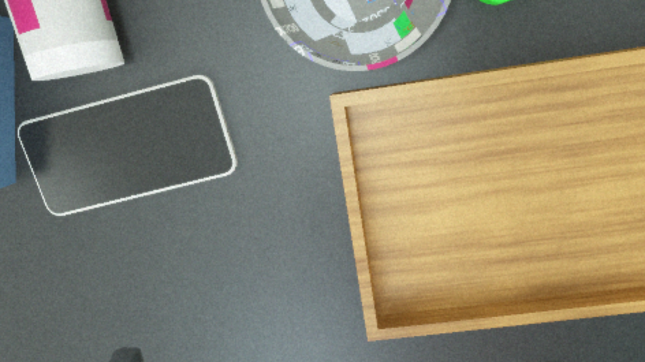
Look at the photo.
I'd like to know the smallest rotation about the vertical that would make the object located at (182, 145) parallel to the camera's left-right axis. Approximately 15°
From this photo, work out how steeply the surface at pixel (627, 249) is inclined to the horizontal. Approximately 0°
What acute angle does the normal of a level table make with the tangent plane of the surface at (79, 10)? Approximately 40°
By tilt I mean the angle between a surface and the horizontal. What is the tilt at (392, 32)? Approximately 57°
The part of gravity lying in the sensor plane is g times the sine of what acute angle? Approximately 14°
